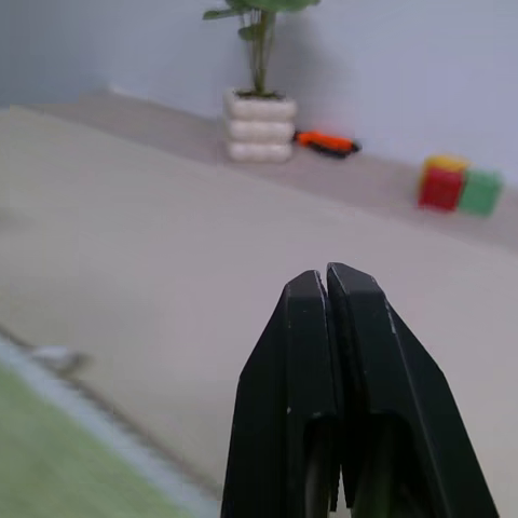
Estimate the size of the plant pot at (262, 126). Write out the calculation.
Physical size ≈ 8.8 cm
Endpoints: (225, 126), (294, 126)
Size in the image = 294 − 225 = 69 px
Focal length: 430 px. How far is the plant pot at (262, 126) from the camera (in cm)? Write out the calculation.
Distance = focal length × physical size ÷ size in the image = 430 × 8.8 ÷ 69 = 54.8 cm
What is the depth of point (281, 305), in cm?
7.9
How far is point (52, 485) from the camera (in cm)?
17.2
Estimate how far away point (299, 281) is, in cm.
8.6
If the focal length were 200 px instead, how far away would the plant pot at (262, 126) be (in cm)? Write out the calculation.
Distance = focal length × physical size ÷ size in the image = 200 × 8.8 ÷ 69 = 25.5 cm
